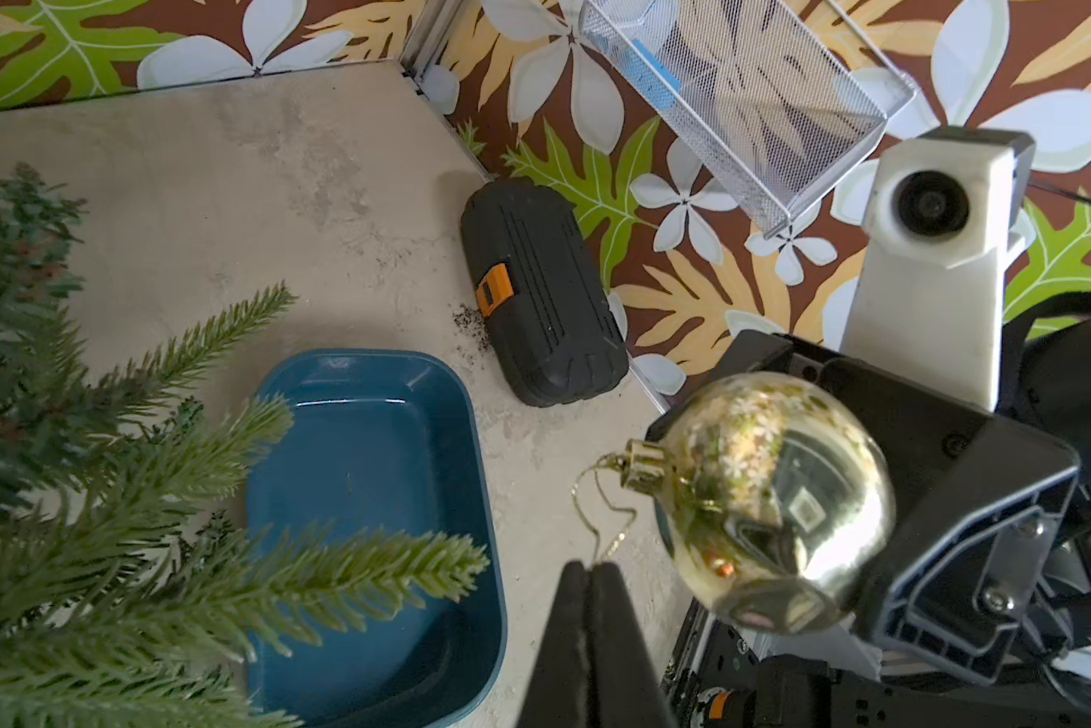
Suppose the gold ornament gets nudged to the left in the picture; would it end up more centred?

yes

If the camera pans steadily, which direction, left or right, makes the gold ornament drop out of view soonest?

left

Which would need a smaller patch of clear table to be put down, the black case seen at x=553, y=329 or the gold ornament?

the gold ornament

Is the arm less likely to bump nearby things while moving the black case seen at x=553, y=329 than while moving the gold ornament?

no

